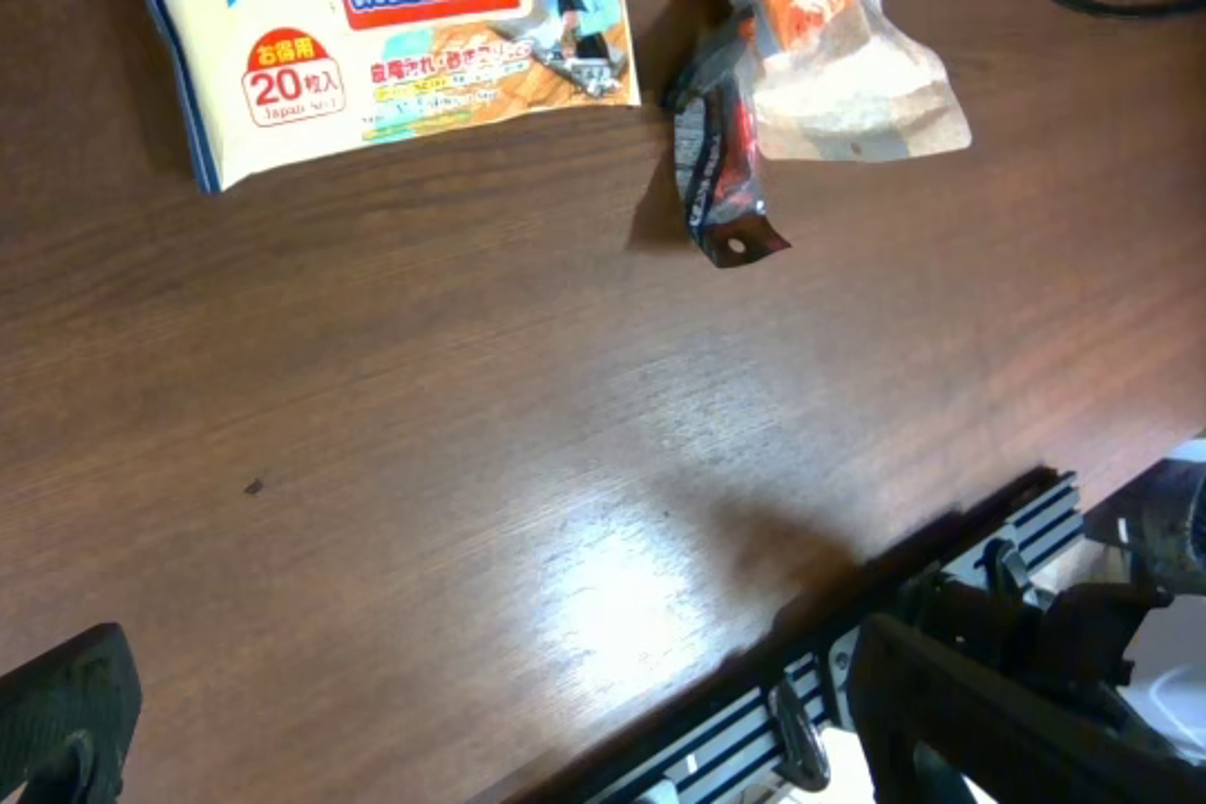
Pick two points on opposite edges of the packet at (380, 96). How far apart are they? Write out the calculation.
Actual size: about 21.0 cm
Opposite edges: (182, 96), (637, 96)
Apparent size = 637 - 182 = 455 px
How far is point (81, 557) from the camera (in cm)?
29.8
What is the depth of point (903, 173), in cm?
48.7
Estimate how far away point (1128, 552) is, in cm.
198.1
